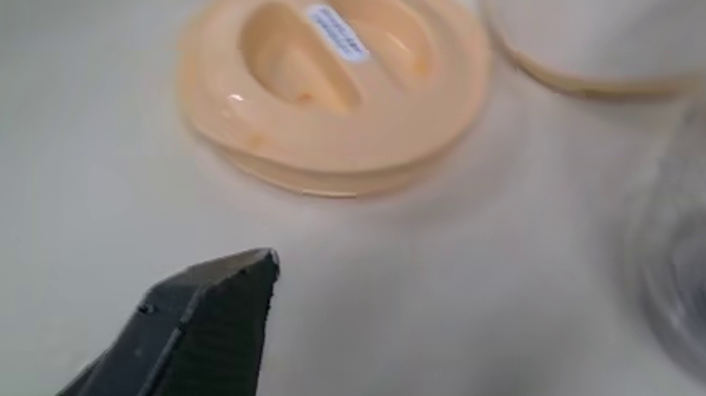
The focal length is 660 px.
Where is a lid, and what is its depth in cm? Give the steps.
Pixel: (337, 77)
Edges: (181, 58), (482, 101)
Span in the image = √((482 − 181)² + (101 − 58)²) = 304 px
Real span ≈ 12.6 cm
Distance from the camera = focal length × real span / span in the image = 660 × 12.6 / 304 = 27.4 cm
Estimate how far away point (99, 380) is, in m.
0.06
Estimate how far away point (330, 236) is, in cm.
25.0
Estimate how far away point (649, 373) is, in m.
0.23
